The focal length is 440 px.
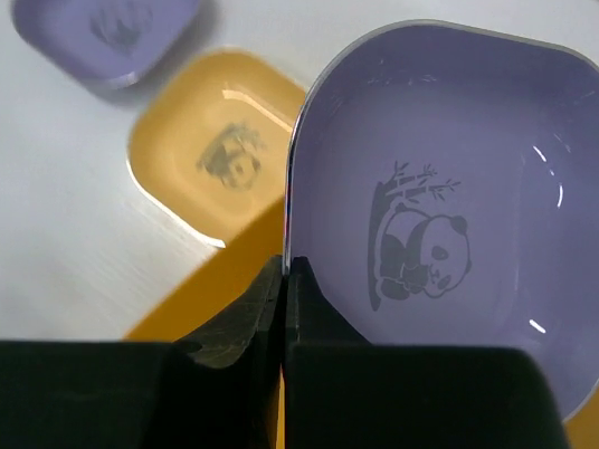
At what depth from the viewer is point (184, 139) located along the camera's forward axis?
0.37 m

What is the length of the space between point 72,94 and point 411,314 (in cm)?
35.8

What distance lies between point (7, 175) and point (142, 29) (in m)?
0.17

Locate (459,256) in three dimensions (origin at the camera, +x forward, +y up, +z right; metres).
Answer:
(0.179, -0.013, 0.066)

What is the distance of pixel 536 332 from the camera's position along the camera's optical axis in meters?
0.18

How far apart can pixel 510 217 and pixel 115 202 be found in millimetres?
307

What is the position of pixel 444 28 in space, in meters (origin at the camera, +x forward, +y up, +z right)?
(0.158, 0.073, 0.054)

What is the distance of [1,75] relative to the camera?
39.1 cm

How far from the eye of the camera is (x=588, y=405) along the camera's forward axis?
24.8 centimetres

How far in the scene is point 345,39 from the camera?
388 millimetres

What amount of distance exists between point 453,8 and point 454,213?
29.9 cm

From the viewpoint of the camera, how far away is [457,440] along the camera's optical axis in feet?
0.10

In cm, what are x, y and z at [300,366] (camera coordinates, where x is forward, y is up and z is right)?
(3.3, -1.1, 0.0)

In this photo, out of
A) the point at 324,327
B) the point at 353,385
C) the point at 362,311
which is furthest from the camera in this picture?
the point at 362,311

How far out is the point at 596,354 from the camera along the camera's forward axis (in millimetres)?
172

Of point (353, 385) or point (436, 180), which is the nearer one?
point (353, 385)

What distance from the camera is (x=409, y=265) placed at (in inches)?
6.94

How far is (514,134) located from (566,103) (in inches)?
0.91

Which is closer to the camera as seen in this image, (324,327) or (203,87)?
(324,327)

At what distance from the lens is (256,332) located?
0.08 metres

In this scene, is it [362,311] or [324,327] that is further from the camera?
[362,311]

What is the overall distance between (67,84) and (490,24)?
385 millimetres

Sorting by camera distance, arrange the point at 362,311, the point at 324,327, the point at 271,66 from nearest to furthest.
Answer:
the point at 324,327 → the point at 362,311 → the point at 271,66
